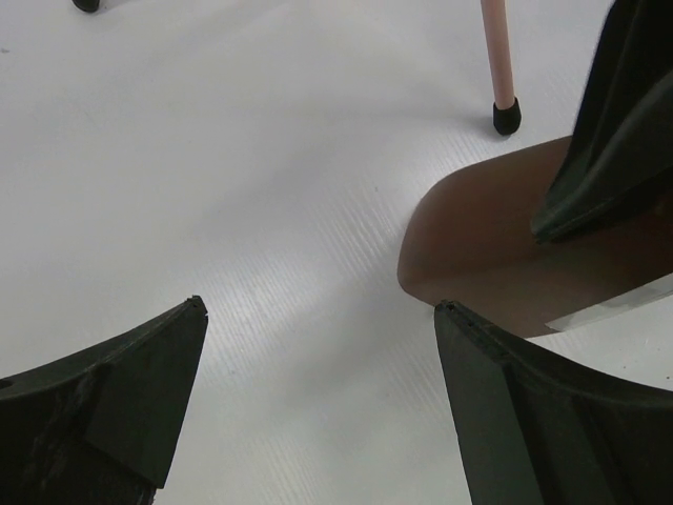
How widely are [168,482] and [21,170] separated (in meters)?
0.26

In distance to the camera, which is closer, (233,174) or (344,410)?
(344,410)

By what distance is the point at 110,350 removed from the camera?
9.5 centimetres

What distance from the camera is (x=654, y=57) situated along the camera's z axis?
0.11m

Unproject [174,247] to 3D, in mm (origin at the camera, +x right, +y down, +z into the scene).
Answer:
(-124, -7, 309)

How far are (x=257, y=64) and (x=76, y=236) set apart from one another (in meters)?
0.19

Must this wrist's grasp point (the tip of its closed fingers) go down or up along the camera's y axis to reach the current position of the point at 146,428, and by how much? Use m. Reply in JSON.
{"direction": "down", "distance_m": 0.024}

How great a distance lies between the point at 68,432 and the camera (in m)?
0.07

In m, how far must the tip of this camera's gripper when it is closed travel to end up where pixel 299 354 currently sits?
0.16

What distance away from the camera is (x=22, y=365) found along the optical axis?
11.66 inches

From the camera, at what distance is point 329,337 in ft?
0.99

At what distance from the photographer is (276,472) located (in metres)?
0.29

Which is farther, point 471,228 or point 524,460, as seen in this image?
point 471,228

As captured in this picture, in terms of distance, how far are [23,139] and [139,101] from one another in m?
0.09

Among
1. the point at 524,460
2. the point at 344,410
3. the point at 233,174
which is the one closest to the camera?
the point at 524,460

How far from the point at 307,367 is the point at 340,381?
0.03 meters

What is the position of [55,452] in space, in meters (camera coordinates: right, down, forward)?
(-0.048, 0.033, 0.069)

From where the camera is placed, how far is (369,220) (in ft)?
1.03

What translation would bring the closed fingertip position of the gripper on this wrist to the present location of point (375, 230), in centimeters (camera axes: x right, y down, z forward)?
(3.4, -3.9, 16.3)

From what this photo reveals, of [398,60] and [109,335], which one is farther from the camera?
[398,60]

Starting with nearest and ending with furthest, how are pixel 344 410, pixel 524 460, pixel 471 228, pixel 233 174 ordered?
1. pixel 524 460
2. pixel 471 228
3. pixel 344 410
4. pixel 233 174

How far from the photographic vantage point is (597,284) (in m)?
0.16

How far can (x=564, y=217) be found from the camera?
5.51 inches

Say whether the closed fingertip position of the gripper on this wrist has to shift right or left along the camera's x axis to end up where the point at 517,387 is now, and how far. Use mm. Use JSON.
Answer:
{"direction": "right", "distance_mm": 43}

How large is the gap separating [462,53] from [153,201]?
27.2 cm

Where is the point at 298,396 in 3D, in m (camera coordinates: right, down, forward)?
(-0.030, 0.100, 0.296)

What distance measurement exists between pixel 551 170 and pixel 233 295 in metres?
0.22
